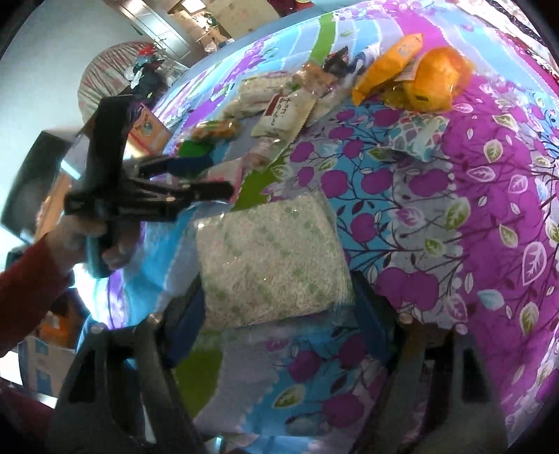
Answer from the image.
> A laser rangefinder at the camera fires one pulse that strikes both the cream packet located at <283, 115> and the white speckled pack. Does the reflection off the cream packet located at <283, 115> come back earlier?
No.
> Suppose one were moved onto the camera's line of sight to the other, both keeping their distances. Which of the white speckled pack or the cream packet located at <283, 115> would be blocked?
The cream packet.
